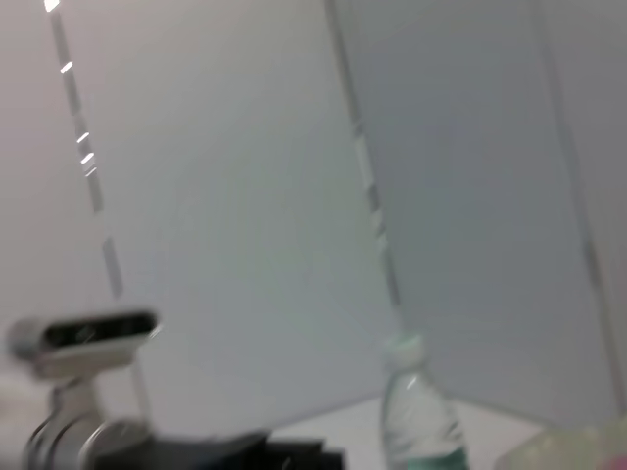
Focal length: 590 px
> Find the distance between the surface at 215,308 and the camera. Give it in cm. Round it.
Somewhere near 84 cm.
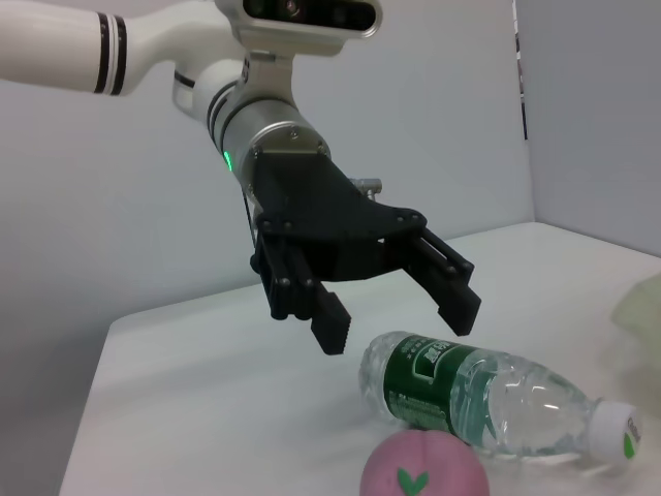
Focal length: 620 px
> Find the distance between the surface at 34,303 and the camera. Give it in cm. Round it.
Somewhere near 79 cm.
